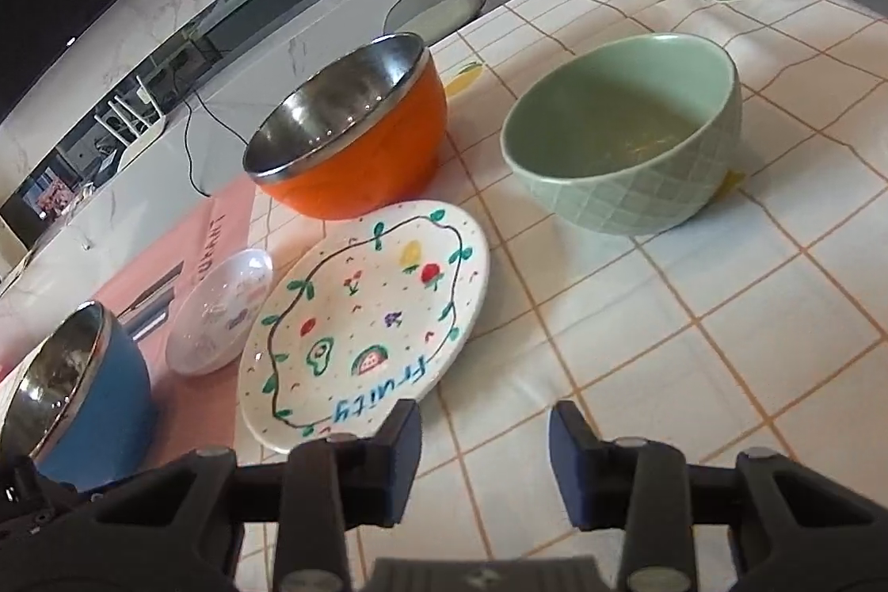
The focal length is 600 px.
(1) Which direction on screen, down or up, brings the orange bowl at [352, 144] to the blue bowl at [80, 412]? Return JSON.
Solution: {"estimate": "down"}
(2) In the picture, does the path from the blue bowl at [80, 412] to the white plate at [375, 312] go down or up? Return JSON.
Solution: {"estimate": "up"}
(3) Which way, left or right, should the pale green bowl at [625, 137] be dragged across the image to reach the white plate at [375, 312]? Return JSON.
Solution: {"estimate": "left"}
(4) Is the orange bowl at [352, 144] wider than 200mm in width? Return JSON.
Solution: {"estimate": false}
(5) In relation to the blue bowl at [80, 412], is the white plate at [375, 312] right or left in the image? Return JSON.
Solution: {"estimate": "right"}
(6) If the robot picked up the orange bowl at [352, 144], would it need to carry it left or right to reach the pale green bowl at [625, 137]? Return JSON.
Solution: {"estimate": "right"}
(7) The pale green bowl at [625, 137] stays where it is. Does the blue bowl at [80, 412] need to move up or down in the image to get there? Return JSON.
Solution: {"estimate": "up"}
